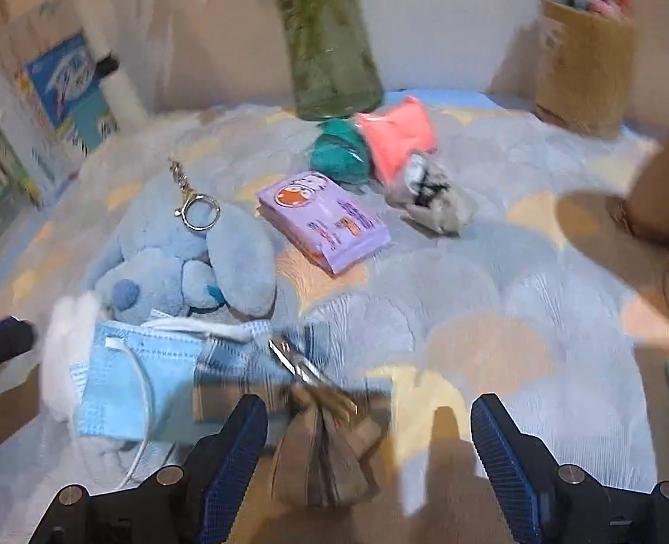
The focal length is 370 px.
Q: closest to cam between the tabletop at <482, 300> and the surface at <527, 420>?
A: the surface at <527, 420>
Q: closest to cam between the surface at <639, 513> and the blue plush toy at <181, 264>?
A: the surface at <639, 513>
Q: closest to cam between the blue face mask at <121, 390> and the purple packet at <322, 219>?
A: the blue face mask
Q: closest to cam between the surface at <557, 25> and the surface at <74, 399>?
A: the surface at <74, 399>
